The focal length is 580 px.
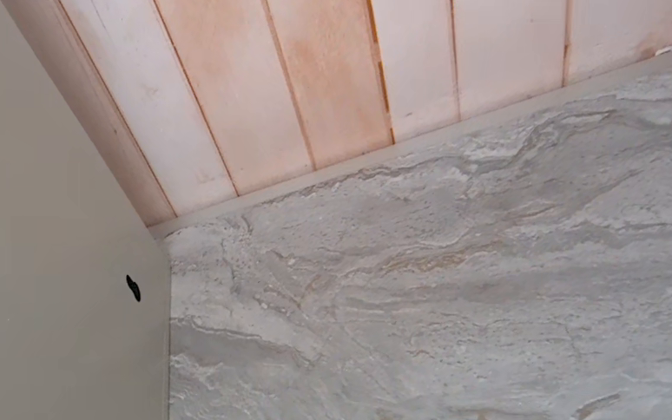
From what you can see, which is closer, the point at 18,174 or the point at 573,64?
the point at 18,174

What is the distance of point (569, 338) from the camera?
0.406m

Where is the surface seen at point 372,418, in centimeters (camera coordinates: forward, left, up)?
(39.1, -2.2, -12.4)

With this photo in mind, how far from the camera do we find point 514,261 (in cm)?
44.6

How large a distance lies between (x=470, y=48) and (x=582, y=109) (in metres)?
0.085

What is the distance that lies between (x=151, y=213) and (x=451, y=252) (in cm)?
27.7

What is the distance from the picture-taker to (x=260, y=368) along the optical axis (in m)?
0.428

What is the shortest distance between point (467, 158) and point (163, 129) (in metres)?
0.239

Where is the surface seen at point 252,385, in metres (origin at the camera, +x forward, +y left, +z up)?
(0.419, 0.057, -0.118)

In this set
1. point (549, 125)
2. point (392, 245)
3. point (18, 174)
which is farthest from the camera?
point (549, 125)

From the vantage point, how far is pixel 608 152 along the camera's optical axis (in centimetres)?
48.9

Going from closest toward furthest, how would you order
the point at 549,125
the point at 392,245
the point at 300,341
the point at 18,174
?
the point at 18,174, the point at 300,341, the point at 392,245, the point at 549,125

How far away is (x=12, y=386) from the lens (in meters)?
0.234

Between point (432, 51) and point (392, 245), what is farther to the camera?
point (432, 51)

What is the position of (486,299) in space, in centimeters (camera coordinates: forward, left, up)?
(43.3, -8.8, -5.7)

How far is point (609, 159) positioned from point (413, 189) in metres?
0.114

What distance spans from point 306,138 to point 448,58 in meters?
0.115

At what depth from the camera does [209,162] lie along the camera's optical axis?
549 millimetres

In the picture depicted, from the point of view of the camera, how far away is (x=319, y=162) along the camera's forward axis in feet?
1.873

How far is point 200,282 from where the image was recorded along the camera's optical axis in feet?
1.612

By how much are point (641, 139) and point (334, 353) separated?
0.232 meters

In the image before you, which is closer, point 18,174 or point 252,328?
point 18,174

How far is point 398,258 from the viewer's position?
0.467 m
